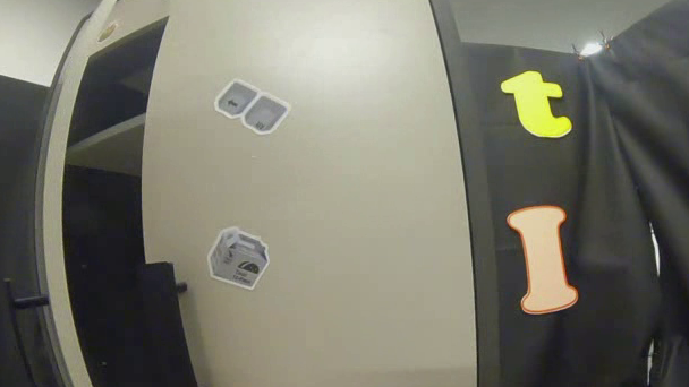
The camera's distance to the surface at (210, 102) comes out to 28 centimeters.
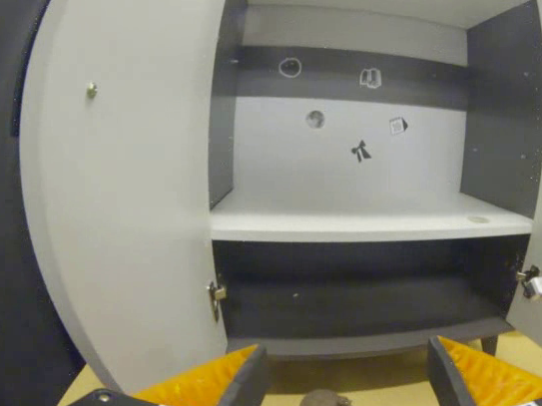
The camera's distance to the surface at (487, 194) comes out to 49 centimeters.
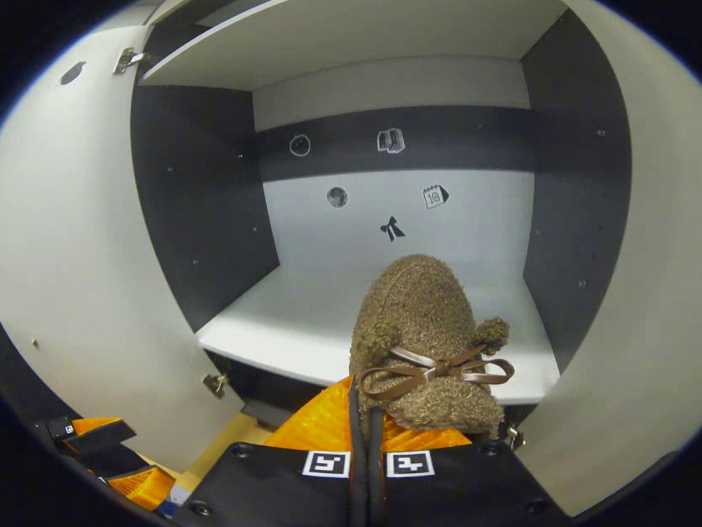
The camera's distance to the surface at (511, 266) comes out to 42 centimeters.
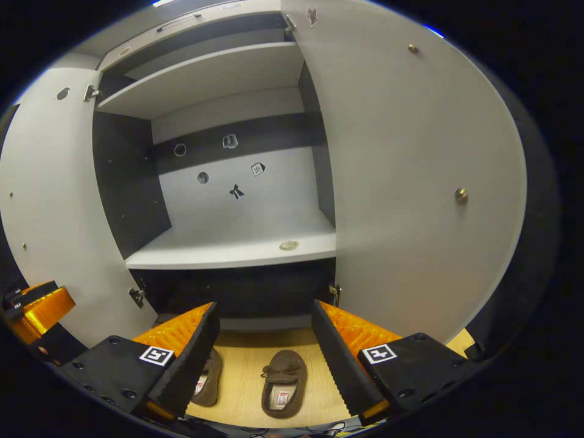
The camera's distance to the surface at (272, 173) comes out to 55 centimeters.
